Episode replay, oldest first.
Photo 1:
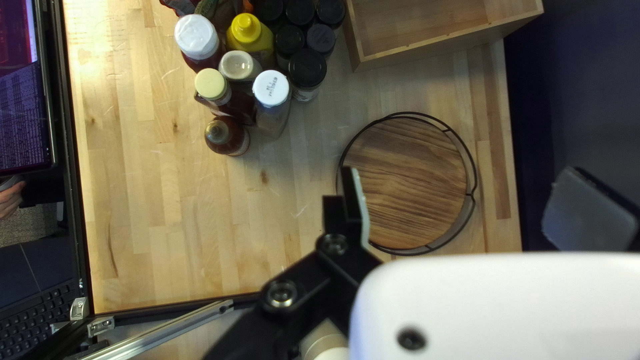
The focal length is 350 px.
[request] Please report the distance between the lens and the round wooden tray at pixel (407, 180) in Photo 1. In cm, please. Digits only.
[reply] 60.8
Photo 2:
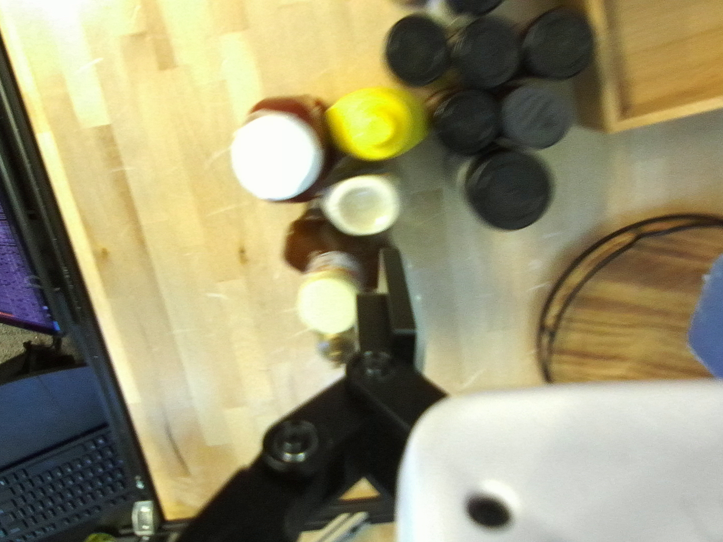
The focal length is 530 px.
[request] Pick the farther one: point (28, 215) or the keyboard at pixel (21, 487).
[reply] keyboard at pixel (21, 487)
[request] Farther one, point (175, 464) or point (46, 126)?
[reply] point (175, 464)
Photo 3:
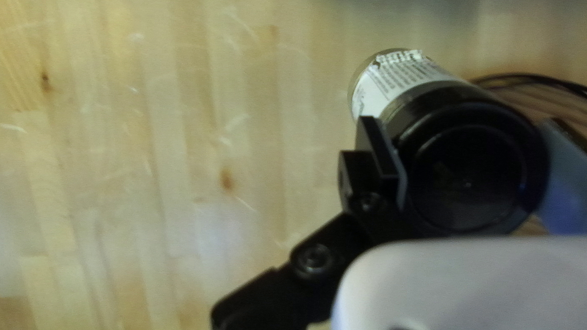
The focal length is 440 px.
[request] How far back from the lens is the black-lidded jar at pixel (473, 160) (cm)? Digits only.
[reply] 15.6
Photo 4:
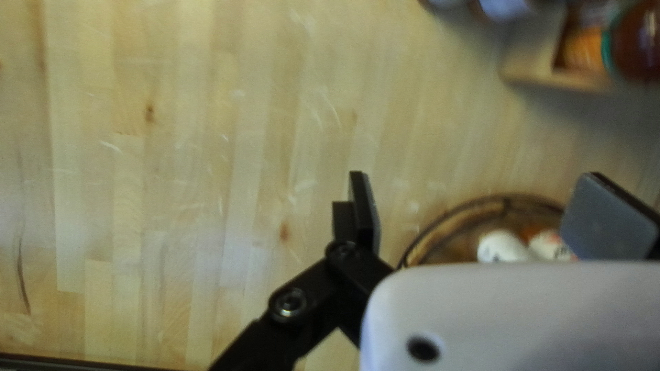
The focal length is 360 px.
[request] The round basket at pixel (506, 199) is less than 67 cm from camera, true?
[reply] yes
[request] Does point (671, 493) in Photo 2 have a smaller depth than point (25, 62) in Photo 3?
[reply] yes
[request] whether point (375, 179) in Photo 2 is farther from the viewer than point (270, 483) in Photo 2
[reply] yes
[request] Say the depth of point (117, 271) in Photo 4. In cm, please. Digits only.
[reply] 38.8
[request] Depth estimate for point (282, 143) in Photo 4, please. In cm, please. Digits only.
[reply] 35.5
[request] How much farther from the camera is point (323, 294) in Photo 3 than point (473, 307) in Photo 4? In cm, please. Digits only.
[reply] 3.1
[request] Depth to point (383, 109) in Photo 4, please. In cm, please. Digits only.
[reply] 34.9
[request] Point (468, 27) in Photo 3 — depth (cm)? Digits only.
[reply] 36.0
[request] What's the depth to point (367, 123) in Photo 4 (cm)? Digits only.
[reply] 35.2
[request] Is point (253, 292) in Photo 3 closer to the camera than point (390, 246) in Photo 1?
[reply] yes
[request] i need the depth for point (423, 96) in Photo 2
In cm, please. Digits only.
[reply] 38.0
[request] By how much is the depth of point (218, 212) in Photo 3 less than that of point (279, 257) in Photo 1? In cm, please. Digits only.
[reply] 20.7
